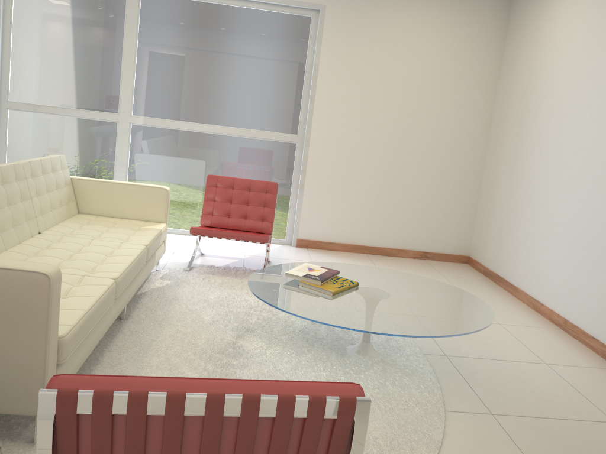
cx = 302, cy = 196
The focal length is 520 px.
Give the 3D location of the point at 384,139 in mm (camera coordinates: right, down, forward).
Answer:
(930, -639, 5945)

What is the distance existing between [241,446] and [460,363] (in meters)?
2.54

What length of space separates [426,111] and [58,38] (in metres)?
4.08

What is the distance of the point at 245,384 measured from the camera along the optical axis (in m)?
1.16

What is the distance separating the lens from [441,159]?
6.03m

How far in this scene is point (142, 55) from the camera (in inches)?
223

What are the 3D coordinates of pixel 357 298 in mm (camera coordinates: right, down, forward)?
(330, 616, 3156)

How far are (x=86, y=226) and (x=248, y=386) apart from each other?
321 cm

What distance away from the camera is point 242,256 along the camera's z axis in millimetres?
5331

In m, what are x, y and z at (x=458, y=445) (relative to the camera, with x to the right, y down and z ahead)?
(0.73, 1.17, 2.45)

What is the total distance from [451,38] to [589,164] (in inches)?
91.9

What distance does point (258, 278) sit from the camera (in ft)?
10.8

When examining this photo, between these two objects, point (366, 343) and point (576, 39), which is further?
point (576, 39)

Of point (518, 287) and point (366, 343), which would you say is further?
point (518, 287)

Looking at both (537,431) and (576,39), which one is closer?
(537,431)

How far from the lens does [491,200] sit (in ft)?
19.1

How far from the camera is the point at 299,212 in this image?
598cm

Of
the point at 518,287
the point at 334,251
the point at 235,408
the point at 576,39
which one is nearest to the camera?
the point at 235,408

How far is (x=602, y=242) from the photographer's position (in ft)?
12.8

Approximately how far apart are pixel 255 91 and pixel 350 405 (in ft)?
16.3

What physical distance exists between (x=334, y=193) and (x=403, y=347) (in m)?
2.72

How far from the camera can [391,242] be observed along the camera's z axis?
20.1 feet

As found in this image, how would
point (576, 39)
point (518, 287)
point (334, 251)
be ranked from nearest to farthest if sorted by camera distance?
point (576, 39) < point (518, 287) < point (334, 251)
